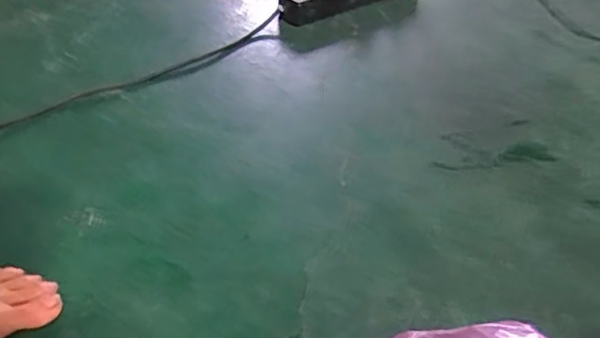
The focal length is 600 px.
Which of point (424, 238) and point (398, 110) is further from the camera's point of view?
point (398, 110)

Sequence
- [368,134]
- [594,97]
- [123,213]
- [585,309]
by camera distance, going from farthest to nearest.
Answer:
[594,97]
[368,134]
[123,213]
[585,309]

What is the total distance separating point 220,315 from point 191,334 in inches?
1.21

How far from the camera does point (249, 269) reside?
59.7cm

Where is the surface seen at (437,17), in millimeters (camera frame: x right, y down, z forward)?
(233, -259, 1026)

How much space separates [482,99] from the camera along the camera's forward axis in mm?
836

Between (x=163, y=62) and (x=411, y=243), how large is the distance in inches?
17.49

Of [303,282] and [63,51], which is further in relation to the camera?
[63,51]

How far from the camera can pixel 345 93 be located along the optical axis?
0.811 meters

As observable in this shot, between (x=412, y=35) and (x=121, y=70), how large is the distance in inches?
17.81

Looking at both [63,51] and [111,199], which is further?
[63,51]

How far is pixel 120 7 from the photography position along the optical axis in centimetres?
95.7

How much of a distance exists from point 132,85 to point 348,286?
0.420m

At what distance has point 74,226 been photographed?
63.2 centimetres

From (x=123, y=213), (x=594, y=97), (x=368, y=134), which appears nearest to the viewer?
(x=123, y=213)

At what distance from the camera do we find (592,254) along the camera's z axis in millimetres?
627

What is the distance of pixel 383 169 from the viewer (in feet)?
2.351

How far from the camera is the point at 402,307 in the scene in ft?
1.903

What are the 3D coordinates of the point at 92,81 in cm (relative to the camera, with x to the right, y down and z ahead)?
(-28.7, -12.1, 81.7)

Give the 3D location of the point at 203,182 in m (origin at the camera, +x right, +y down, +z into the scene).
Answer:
(-0.111, 0.015, 0.685)

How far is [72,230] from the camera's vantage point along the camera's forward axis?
24.77 inches

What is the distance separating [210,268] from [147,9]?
1.733 feet

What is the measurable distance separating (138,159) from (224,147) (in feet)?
0.339
